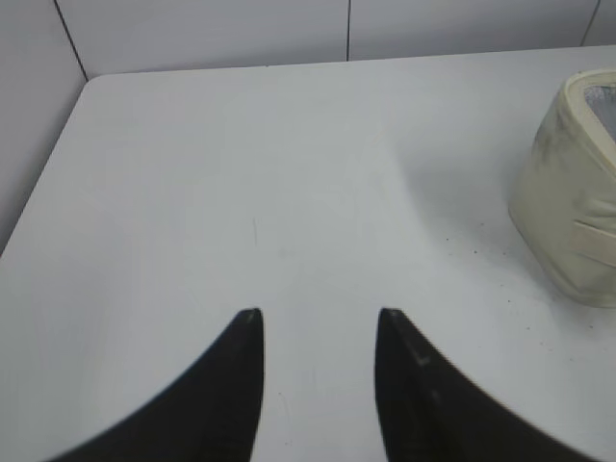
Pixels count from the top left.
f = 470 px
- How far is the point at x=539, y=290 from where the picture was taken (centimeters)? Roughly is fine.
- It's roughly 43 centimeters from the lens.
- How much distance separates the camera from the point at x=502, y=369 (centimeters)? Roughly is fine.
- Looks like 37 centimeters.
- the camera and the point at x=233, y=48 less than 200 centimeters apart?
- Yes
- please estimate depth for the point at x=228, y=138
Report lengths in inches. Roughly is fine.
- Depth: 23 inches.
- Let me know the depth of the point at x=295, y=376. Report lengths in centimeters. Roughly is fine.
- Maybe 37 centimeters.
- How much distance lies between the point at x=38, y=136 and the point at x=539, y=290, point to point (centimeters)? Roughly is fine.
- Close to 58 centimeters.
